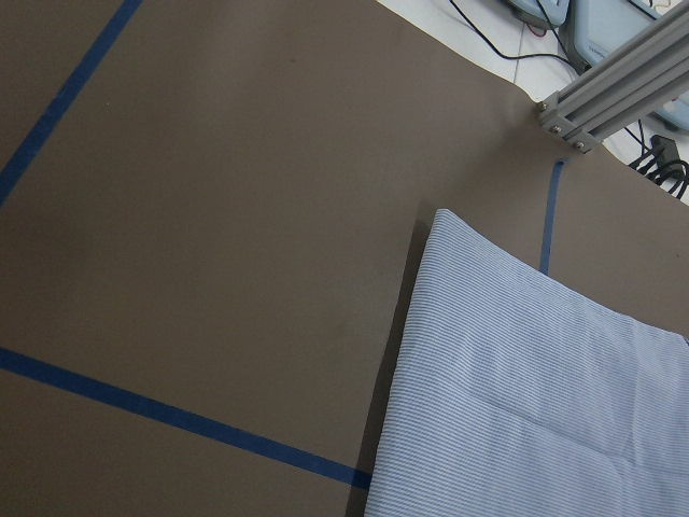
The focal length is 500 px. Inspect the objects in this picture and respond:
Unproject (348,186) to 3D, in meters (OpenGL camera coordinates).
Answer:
(0.003, 0.058, -0.389)

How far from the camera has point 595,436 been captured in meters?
0.417

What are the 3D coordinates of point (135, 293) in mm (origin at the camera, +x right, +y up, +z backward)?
(-126, -19, -300)

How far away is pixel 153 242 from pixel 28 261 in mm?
68

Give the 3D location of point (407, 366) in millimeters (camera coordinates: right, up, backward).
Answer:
(45, -76, -361)

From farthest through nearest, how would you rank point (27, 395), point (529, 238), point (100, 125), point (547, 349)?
point (529, 238), point (547, 349), point (100, 125), point (27, 395)

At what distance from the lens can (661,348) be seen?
489 mm

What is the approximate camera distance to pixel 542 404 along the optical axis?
15.87 inches

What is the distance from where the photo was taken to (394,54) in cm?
45.4

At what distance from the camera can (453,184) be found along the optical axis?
43.7cm

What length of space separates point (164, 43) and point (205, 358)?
0.226 m

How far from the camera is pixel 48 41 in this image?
12.75 inches

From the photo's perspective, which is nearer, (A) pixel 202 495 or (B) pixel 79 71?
(A) pixel 202 495

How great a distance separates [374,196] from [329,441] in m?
0.186

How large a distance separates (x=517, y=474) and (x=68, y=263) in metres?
0.339

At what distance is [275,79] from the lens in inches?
15.36

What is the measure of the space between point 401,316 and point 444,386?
0.060m

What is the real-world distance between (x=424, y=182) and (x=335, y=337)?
0.527 feet

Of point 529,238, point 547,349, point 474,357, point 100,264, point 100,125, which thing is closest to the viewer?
point 100,264

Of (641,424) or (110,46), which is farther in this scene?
(641,424)

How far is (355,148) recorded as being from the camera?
403 millimetres

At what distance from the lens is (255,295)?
33.1 centimetres

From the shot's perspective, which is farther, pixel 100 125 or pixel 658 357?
pixel 658 357
